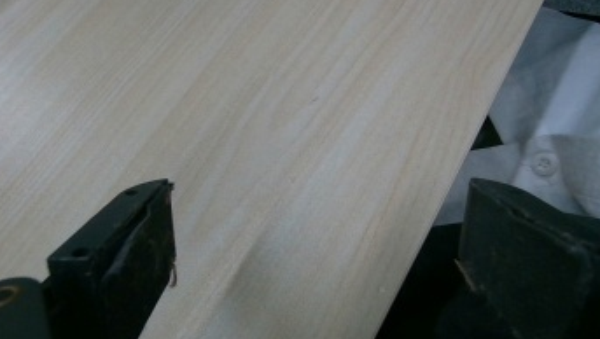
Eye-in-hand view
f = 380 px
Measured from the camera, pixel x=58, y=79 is seven inches away.
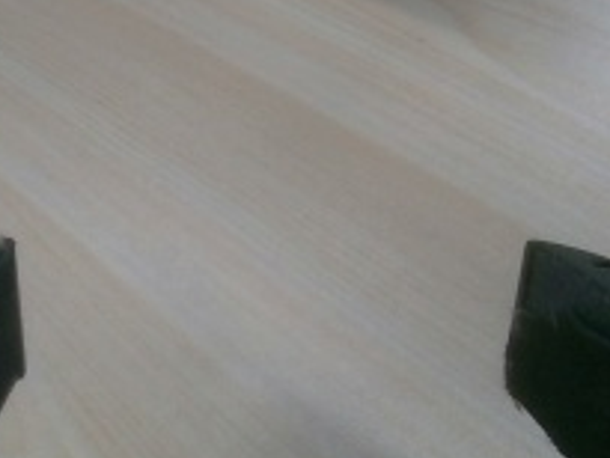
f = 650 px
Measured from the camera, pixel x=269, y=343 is six inches away.
